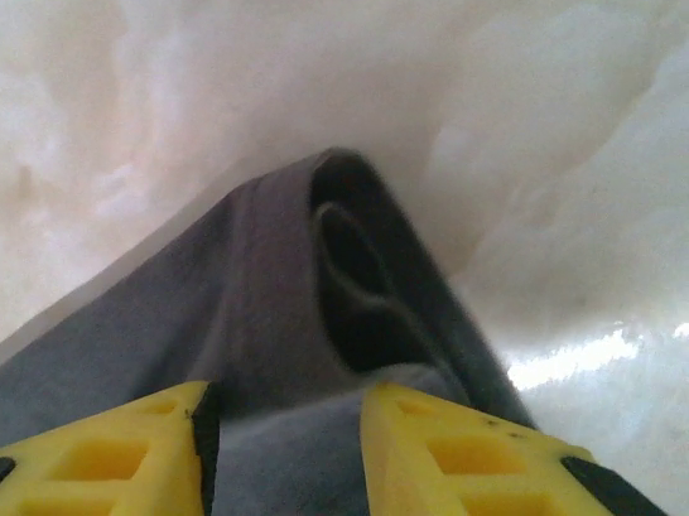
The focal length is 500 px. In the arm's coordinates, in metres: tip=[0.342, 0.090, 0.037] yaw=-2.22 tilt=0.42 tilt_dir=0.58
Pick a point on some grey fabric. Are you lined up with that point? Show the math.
Grey fabric: pixel (280, 300)
Going straight down, the gripper lands at: (302, 383)
Error right in the picture ≈ -0.006 m
Error up in the picture ≈ 0.015 m
Picture right, in the arm's axes = (cos(yaw), sin(yaw)) = (cos(-2.22), sin(-2.22)) = (-0.605, -0.797)
Picture up, in the arm's axes = (-sin(yaw), cos(yaw)) = (0.797, -0.605)
Move = error right × picture right + error up × picture up = -0.006 × (-0.605, -0.797) + 0.015 × (0.797, -0.605) = (0.016, -0.004) m
Goal = tip + move = (0.342, 0.090) + (0.016, -0.004) = (0.358, 0.086) m
Length of the move = √(0.016² + (-0.004)²) = 0.016 m
Lined up (within 0.02 m)? 0.016 < 0.02, so yes
